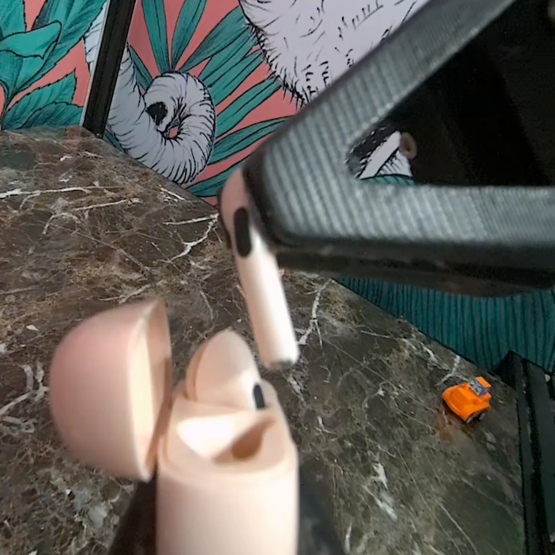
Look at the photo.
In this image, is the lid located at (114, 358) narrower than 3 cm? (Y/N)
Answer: Y
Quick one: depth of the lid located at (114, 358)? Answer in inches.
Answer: Around 2.8 in.
